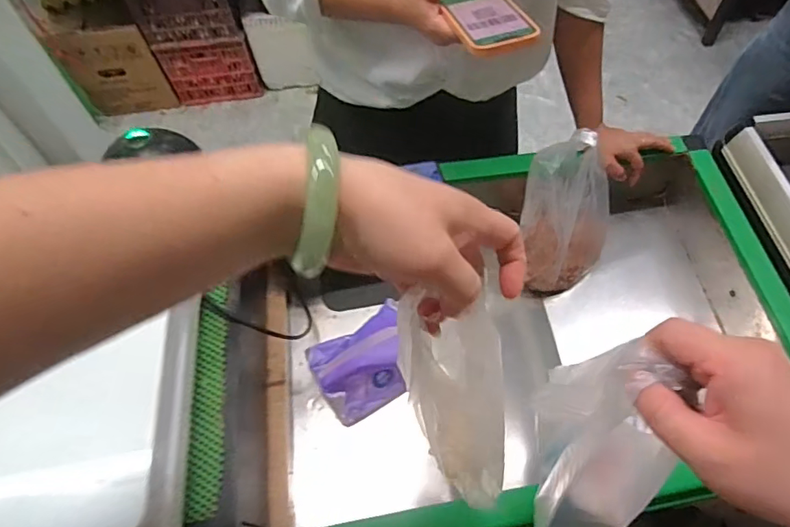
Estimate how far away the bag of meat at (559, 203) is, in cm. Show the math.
Edges: (564, 141), (564, 291)
True size ≈ 22.9 cm
Apparent size = 291 - 141 = 150 px
Focal length ≈ 510 px
Depth = focal length · true size / apparent size = 510 · 22.9 / 150 = 77.9 cm
